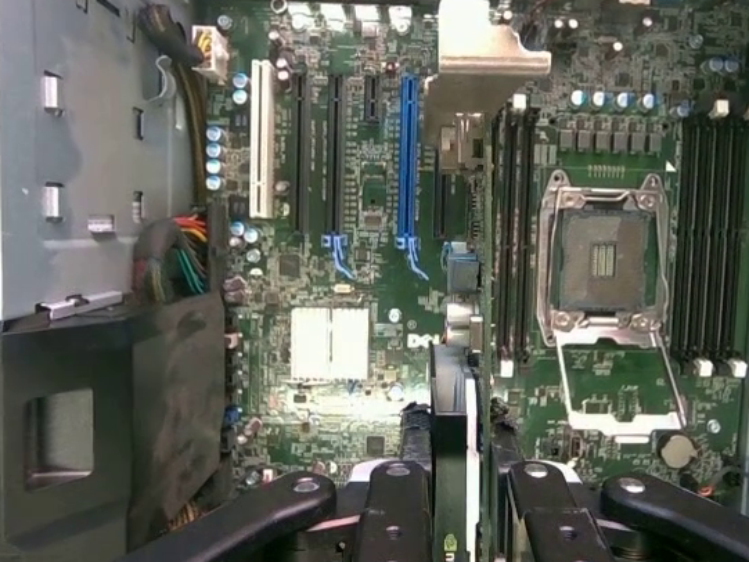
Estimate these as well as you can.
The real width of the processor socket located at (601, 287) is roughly 75 millimeters.
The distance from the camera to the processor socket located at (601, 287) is 318 millimeters.
